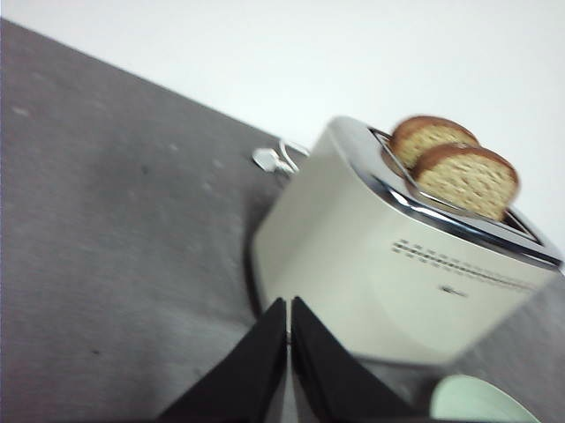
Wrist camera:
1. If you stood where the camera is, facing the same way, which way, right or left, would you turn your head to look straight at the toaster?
Right
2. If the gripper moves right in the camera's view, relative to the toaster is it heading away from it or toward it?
Toward it
